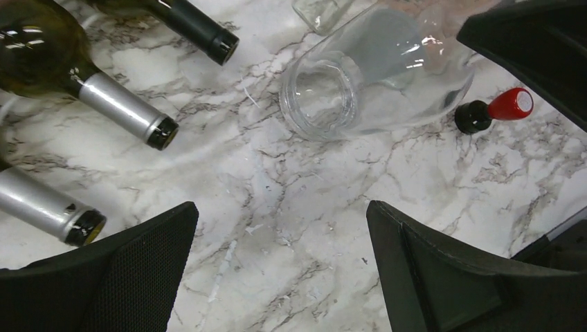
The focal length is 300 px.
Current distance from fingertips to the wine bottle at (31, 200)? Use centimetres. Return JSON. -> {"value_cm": 17.8}
